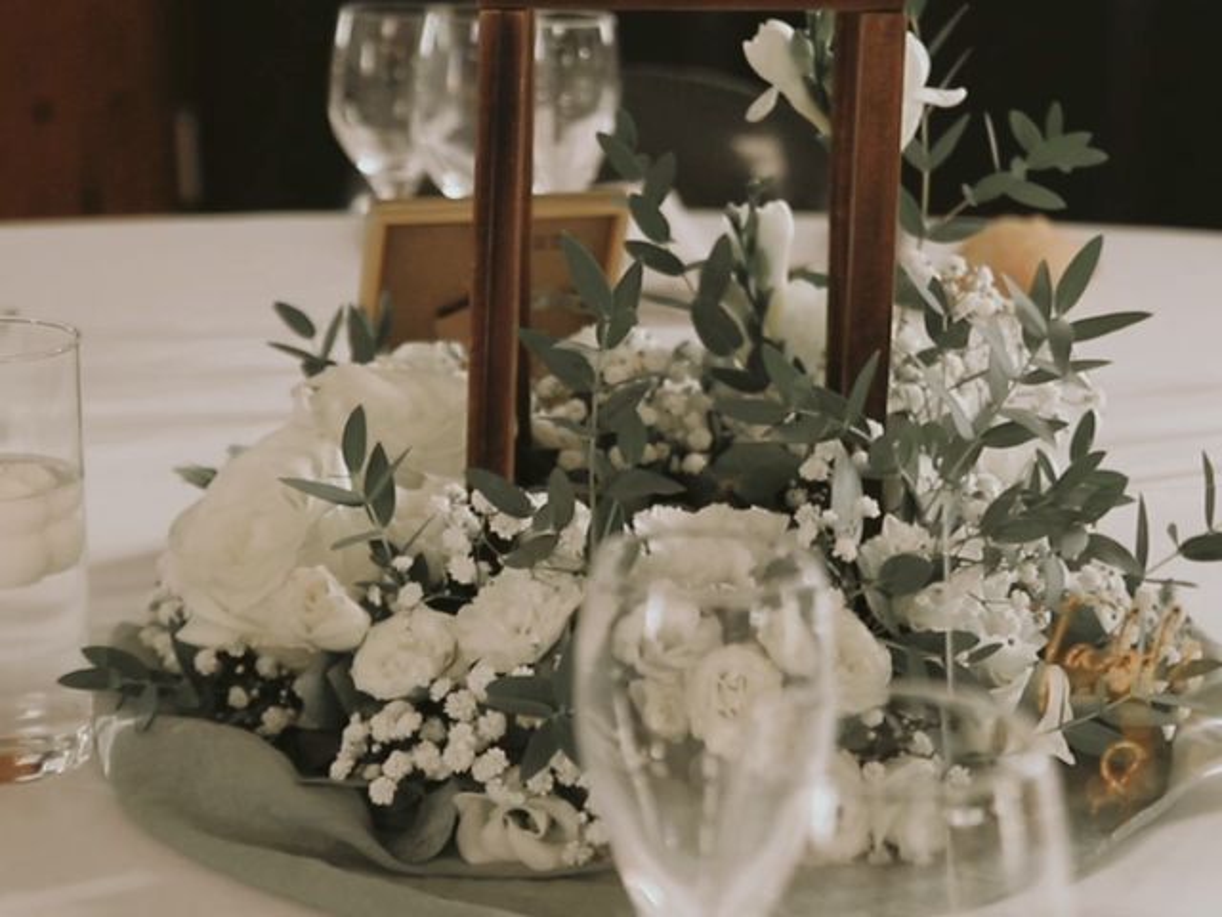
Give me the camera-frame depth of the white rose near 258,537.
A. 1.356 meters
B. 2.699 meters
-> A
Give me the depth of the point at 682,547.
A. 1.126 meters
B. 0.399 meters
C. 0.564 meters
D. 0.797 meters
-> A
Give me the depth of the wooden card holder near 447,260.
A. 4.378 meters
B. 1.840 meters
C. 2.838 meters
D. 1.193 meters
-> B
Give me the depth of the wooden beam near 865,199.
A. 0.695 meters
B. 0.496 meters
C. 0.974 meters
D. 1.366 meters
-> D
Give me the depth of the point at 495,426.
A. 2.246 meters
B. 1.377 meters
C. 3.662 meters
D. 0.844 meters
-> B
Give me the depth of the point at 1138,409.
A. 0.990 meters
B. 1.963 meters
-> B
